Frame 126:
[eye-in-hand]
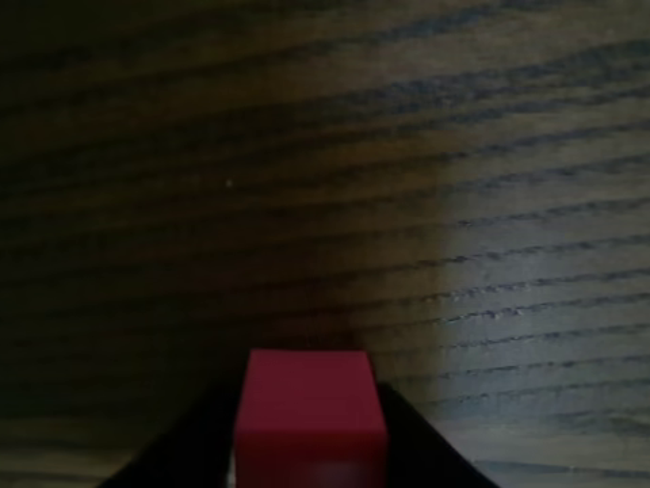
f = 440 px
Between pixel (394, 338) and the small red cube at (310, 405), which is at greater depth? Pixel (394, 338)
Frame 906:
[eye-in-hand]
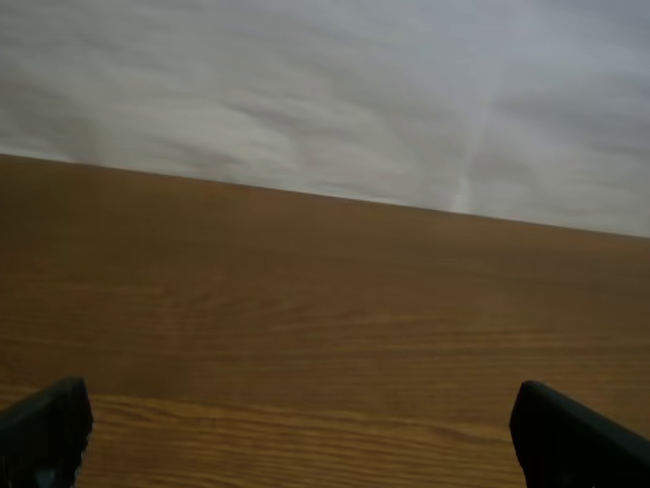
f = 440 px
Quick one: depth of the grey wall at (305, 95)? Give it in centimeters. About 58cm
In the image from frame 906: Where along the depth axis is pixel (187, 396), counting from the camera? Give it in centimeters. About 30cm
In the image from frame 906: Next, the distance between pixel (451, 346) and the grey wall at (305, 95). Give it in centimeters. About 37cm
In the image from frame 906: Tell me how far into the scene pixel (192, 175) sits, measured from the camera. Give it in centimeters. About 63cm
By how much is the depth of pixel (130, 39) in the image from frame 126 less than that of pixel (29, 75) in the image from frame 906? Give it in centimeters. 46cm
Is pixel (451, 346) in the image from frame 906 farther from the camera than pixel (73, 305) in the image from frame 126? Yes
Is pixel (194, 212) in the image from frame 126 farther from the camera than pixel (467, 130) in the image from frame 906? No
